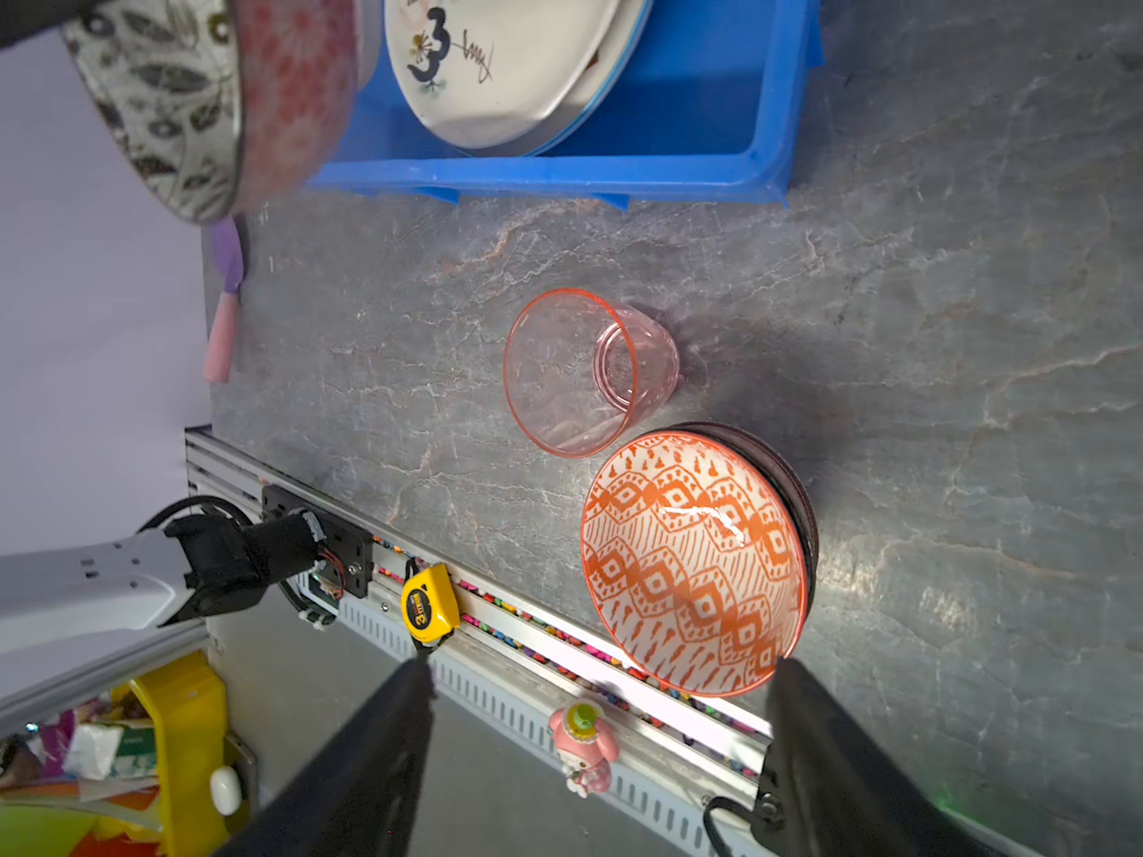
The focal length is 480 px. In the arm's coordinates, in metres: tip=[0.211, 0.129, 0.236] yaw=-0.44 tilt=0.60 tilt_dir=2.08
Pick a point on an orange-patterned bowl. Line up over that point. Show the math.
Orange-patterned bowl: pixel (699, 563)
Spot straight below the gripper: (777, 456)
Gap right in the picture ≈ -0.033 m
Gap up in the picture ≈ -0.054 m
Picture right, in the arm's axes = (cos(yaw), sin(yaw)) = (cos(-0.44), sin(-0.44)) = (0.905, -0.426)
Picture up, in the arm's axes = (-sin(yaw), cos(yaw)) = (0.426, 0.905)
Move = gap right × picture right + gap up × picture up = -0.033 × (0.905, -0.426) + (-0.054) × (0.426, 0.905) = (-0.053, -0.035) m
Goal = tip + move = (0.211, 0.129) + (-0.053, -0.035) = (0.158, 0.094) m
Distance to move = √((-0.053)² + (-0.035)²) = 0.064 m
Lined up before moving (within 0.02 m)? 0.064 ≥ 0.02, so no
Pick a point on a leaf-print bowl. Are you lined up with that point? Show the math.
Leaf-print bowl: pixel (222, 84)
Spot straight below the gripper: (777, 456)
Gap right in the picture ≈ -0.078 m
Gap up in the picture ≈ 0.112 m
Picture right, in the arm's axes = (cos(yaw), sin(yaw)) = (cos(-0.44), sin(-0.44)) = (0.905, -0.426)
Picture up, in the arm's axes = (-sin(yaw), cos(yaw)) = (0.426, 0.905)
Move = gap right × picture right + gap up × picture up = -0.078 × (0.905, -0.426) + 0.112 × (0.426, 0.905) = (-0.023, 0.135) m
Goal = tip + move = (0.211, 0.129) + (-0.023, 0.135) = (0.188, 0.264) m
Distance to move = √((-0.023)² + 0.135²) = 0.137 m
Lined up (within 0.02 m)? 0.137 ≥ 0.02, so no
